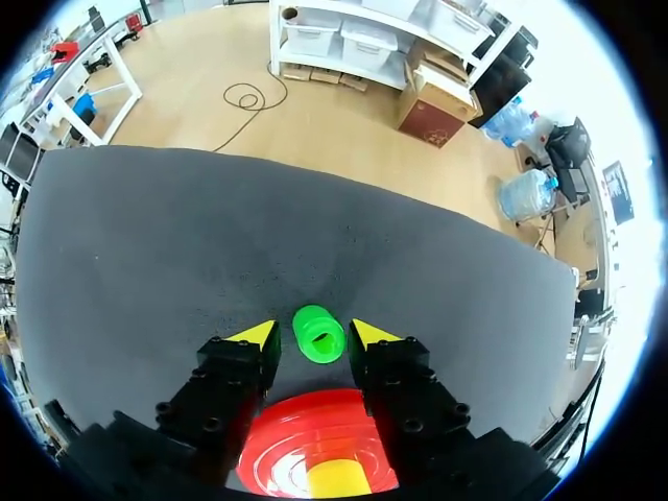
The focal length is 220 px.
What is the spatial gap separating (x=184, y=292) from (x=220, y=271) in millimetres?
37

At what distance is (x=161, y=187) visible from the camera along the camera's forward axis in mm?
157

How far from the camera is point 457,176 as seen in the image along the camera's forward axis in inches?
43.35

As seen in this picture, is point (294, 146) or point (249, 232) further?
point (294, 146)

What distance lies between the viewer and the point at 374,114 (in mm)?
1100

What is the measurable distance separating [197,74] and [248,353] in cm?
182.8

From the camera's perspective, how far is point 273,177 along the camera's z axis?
17.1 cm

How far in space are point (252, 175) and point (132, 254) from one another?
132mm

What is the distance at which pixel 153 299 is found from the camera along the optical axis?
0.140 meters

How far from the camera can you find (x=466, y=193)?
1.090 metres

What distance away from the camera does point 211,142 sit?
0.972m

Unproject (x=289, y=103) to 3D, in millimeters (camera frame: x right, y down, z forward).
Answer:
(-179, -789, 1056)

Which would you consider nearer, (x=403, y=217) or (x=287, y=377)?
(x=287, y=377)

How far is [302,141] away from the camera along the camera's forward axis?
101.8 centimetres

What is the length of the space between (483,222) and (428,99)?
78.7 centimetres

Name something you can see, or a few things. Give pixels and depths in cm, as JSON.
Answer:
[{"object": "green cylinder", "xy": [319, 335], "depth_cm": 10.5}, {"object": "bench", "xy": [157, 240], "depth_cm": 14.9}]

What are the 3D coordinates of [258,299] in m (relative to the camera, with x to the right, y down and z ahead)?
(-0.046, 0.040, 0.152)
